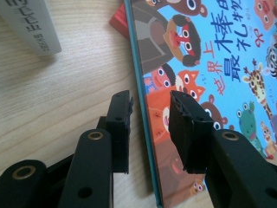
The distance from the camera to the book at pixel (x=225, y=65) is 18.6 cm.
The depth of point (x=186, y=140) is 8.2 cm.
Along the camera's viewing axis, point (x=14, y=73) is 10.8 cm out.
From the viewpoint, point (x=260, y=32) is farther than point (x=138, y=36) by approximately 9.8 cm.
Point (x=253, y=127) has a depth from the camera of 20.0 cm.
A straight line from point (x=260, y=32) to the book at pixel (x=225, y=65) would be 9.2 cm long.
